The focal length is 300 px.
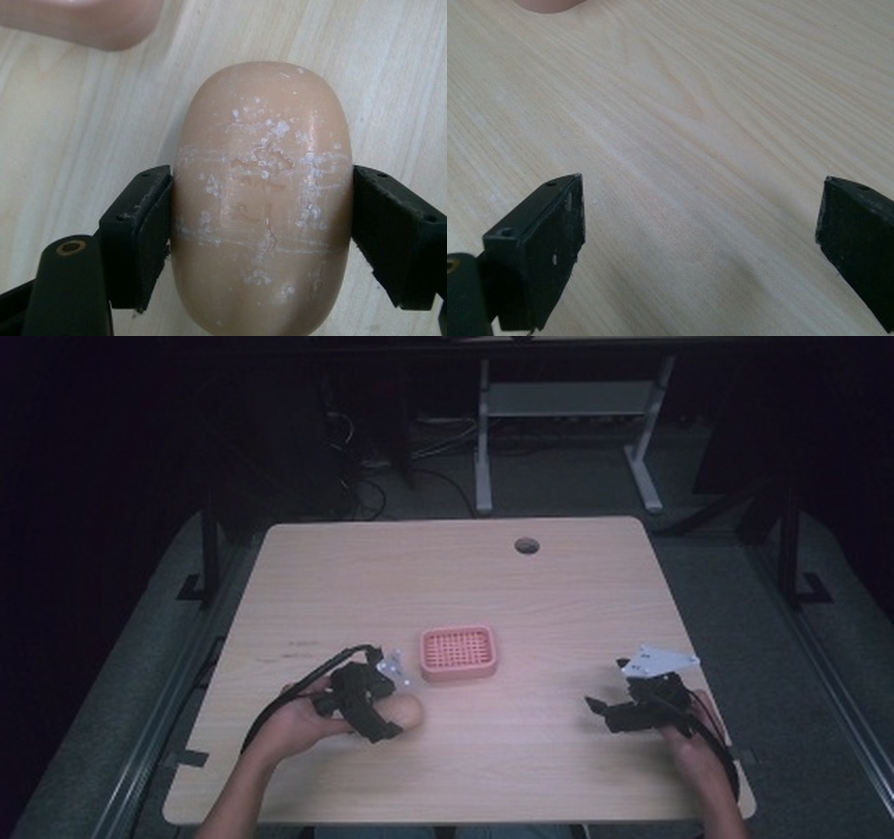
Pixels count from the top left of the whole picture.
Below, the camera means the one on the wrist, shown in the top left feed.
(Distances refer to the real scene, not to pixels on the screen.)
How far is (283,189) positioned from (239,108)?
25 mm

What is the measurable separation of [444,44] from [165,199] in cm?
13.7

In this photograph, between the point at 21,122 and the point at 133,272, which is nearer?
the point at 133,272

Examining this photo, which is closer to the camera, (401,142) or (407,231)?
(407,231)

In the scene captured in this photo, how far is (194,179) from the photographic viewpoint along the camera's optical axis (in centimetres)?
8.2

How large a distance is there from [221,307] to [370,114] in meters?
0.10

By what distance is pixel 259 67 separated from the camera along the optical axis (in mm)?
88

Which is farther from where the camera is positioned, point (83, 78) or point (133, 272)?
point (83, 78)

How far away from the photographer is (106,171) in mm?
133

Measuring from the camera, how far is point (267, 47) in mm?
133

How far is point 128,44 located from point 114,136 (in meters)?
0.04

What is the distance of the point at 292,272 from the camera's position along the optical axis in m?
0.08

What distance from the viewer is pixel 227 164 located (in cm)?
7.9

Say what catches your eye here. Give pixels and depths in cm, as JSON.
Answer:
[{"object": "peach oval soap bar", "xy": [261, 196], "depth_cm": 7.7}]

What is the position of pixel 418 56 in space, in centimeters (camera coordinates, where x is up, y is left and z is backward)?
(4.9, -8.6, -13.0)

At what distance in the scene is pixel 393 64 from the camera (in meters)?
0.13

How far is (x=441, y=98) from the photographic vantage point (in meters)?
0.13

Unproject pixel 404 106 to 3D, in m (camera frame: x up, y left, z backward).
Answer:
(0.026, -0.079, -0.129)
